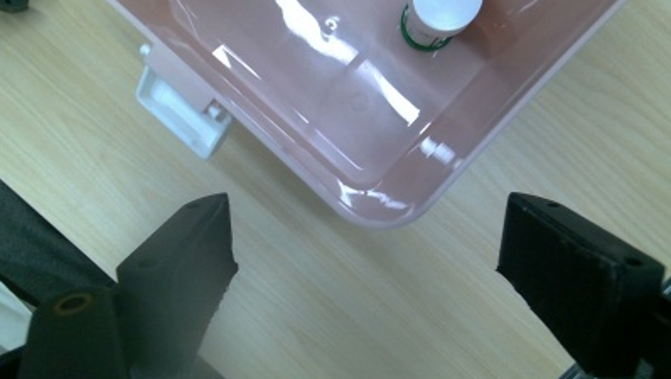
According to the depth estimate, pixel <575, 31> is 15.2 centimeters from the camera.
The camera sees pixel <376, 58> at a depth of 26.5 centimeters.
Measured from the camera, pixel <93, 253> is 28.4 centimeters away.
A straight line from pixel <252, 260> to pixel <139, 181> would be 10.5 centimeters long.
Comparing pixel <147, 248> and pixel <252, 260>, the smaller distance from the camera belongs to pixel <147, 248>.
